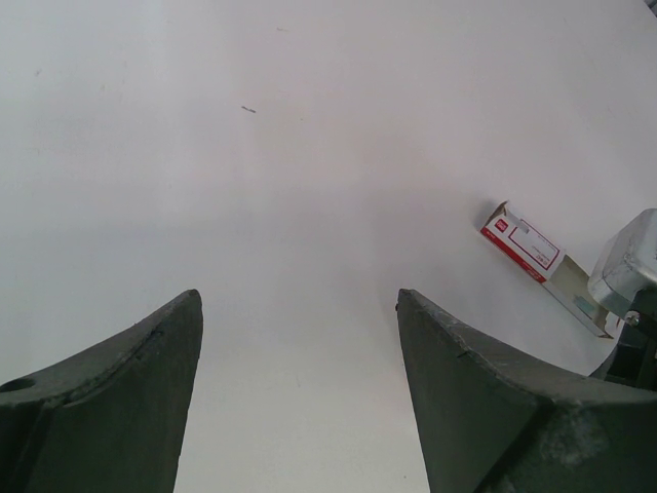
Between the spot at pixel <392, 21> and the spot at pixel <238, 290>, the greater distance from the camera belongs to the spot at pixel <392, 21>.
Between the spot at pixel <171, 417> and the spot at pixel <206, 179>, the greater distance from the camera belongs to the spot at pixel <206, 179>.
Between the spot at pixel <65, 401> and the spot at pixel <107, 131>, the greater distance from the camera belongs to the spot at pixel <107, 131>.
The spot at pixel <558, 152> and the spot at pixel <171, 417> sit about 19 inches from each other.
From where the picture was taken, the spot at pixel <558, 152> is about 19 inches away.
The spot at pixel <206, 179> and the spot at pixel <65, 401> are 11 inches apart.
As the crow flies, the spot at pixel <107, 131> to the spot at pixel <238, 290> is 6 inches.
